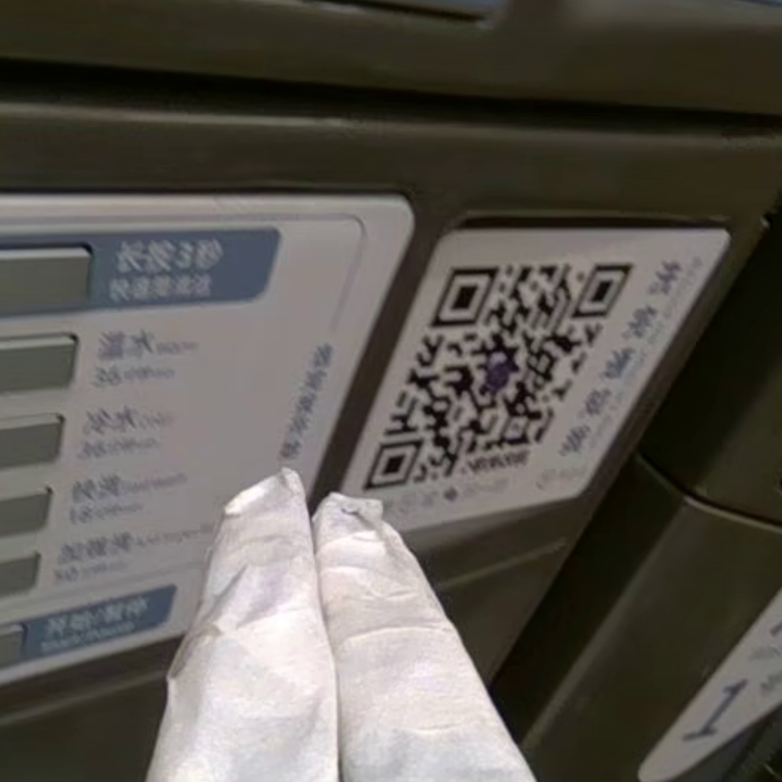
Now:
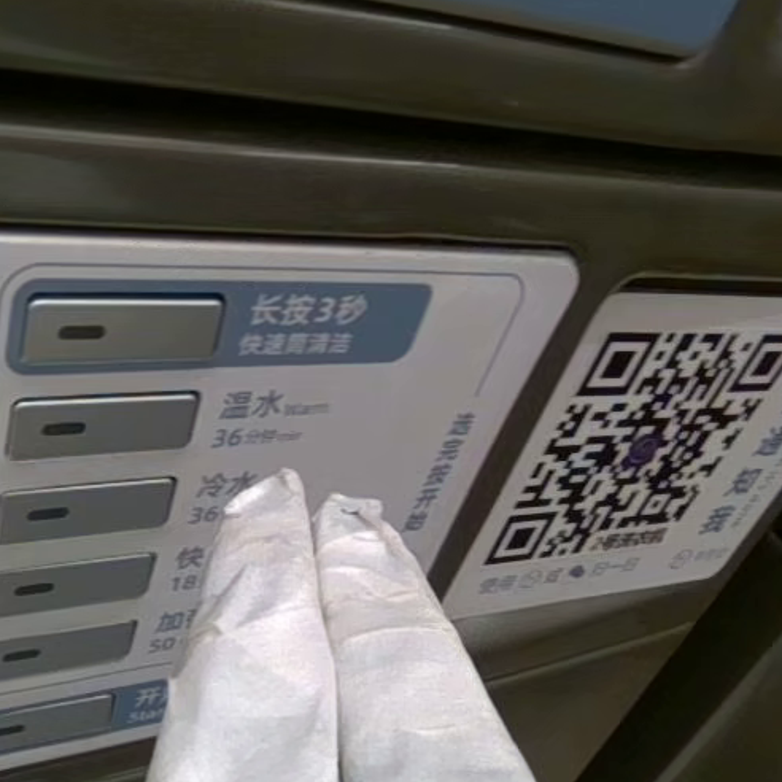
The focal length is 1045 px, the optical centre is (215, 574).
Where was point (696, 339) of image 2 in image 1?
[533, 271]
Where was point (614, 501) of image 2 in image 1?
[476, 426]
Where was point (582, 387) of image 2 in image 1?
[433, 319]
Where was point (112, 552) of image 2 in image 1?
[11, 488]
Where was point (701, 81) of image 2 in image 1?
[503, 37]
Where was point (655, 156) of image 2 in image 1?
[473, 105]
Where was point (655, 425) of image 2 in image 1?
[506, 353]
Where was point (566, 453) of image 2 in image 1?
[427, 382]
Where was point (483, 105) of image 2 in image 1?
[308, 65]
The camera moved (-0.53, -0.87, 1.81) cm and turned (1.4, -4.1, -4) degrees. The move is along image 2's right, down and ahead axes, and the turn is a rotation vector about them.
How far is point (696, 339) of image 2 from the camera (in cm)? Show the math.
Match in image 1: (533, 271)
Lens distortion: small
With the camera's turn undone = (533, 271) rotated by (-1.4, 4.1, 4) degrees = (634, 317)
Parallax in x = 634 - 696 = -62 px
Pixels from centre = 634 - 215 = 419 px
Depth = (focal length * move right - pixels from centre * move ahead) / parallax = (1045 * (-0.53) - 419 * 1.81) / (-62) = (-553.85 - 758.39) / (-62) = -1312.24 / (-62) = 21.2 cm
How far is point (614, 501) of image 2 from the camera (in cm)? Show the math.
Match in image 1: (476, 426)
Lens distortion: small
With the camera's turn undone = (476, 426) rotated by (-1.4, 4.1, 4) degrees = (565, 471)
Parallax in x = 565 - 614 = -49 px
Pixels from centre = 565 - 215 = 350 px
Depth = (focal length * move right - pixels from centre * move ahead) / parallax = (1045 * (-0.53) - 350 * 1.81) / (-49) = (-553.85 - 633.5) / (-49) = -1187.35 / (-49) = 24.2 cm
